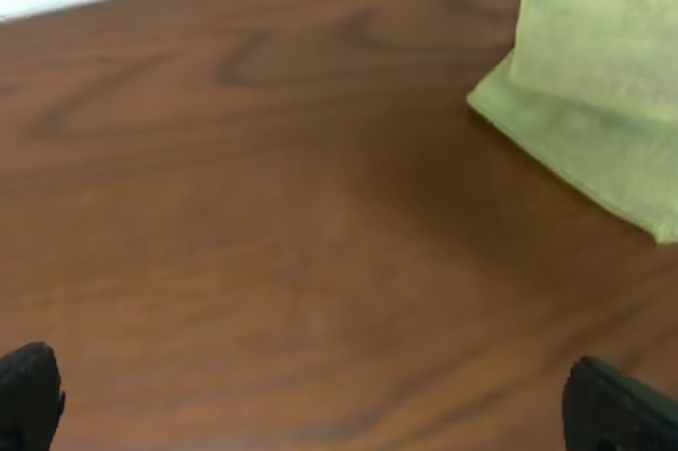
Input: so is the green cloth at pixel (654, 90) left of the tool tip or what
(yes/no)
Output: No
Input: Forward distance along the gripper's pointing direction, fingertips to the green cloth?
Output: 9.2 inches
